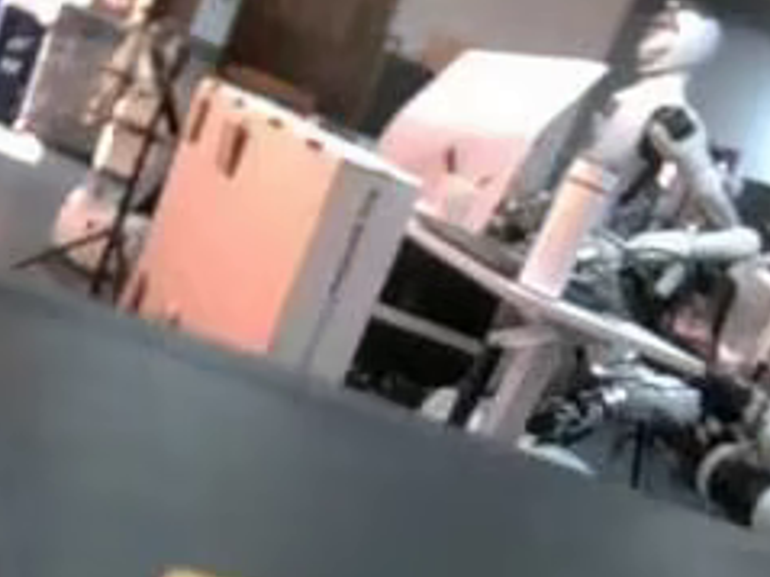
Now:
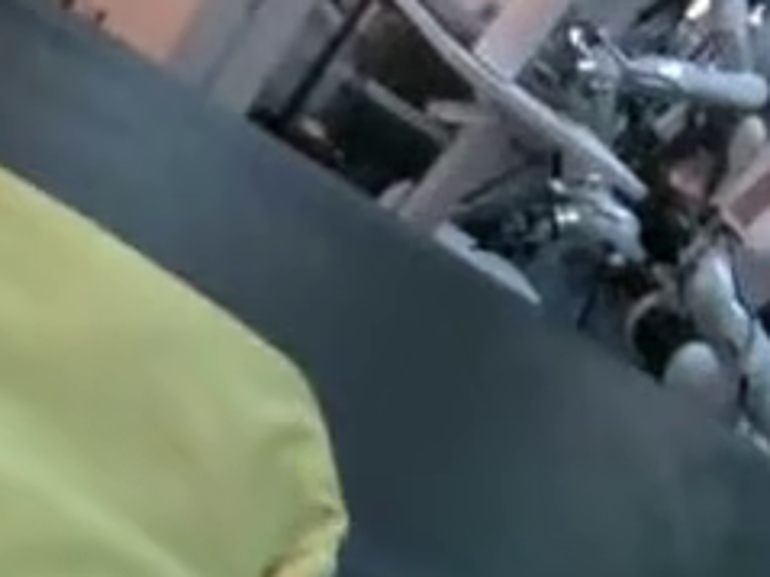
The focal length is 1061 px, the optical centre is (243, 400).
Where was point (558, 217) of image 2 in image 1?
[607, 398]
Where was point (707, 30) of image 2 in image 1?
[679, 193]
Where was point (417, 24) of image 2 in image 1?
[450, 263]
